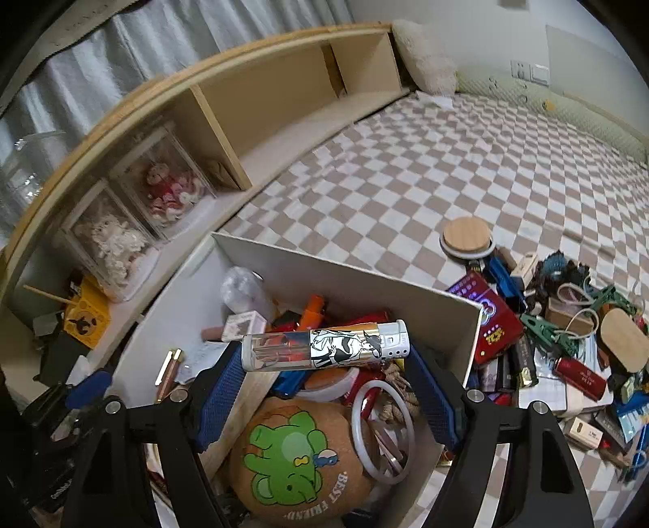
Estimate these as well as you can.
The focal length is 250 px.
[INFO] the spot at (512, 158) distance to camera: 39.0 cm
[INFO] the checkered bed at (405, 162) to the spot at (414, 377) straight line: 46.1 cm
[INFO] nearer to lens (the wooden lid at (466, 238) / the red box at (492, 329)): the red box
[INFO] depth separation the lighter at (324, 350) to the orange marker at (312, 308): 12.0 cm
